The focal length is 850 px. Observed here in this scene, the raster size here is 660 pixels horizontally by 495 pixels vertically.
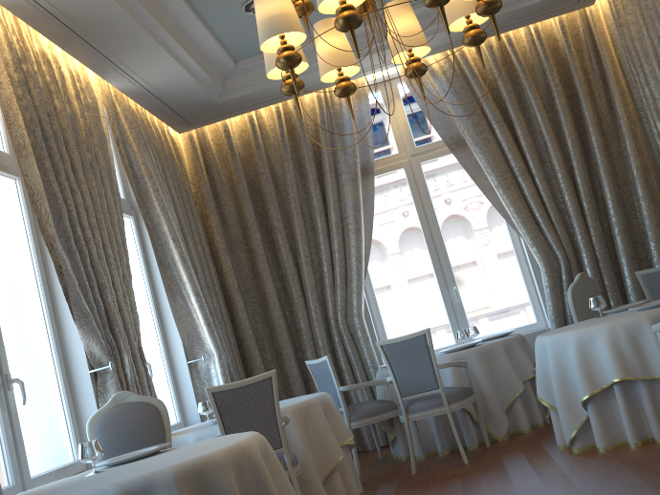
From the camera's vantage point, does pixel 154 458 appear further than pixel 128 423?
No

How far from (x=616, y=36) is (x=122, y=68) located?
5450 mm

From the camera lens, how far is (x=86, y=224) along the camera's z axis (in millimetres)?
6327

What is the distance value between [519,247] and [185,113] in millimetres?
4070

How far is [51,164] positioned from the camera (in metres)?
6.19

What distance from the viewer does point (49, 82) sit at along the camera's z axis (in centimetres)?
656

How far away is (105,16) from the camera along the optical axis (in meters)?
6.46

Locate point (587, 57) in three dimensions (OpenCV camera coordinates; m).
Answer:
(2.91, -2.15, 9.63)

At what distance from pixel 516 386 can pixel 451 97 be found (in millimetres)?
3476

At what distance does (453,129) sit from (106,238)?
182 inches

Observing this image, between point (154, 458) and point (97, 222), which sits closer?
point (154, 458)

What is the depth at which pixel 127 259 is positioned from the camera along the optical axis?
22.9 feet

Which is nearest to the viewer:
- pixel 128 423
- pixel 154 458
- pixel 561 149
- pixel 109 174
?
pixel 154 458

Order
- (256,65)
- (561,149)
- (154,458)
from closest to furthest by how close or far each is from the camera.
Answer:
(154,458)
(256,65)
(561,149)

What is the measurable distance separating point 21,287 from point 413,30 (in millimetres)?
3459

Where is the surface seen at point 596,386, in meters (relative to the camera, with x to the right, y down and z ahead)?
(1.83, 0.95, 5.96)

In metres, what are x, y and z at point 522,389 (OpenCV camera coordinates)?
(1.71, 1.26, 7.71)

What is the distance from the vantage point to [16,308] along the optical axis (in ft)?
20.7

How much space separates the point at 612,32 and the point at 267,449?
23.4 ft

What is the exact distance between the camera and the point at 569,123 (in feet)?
30.7

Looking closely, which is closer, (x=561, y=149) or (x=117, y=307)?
(x=117, y=307)

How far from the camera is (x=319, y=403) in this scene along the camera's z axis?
21.3 ft

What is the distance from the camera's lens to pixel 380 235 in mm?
16470
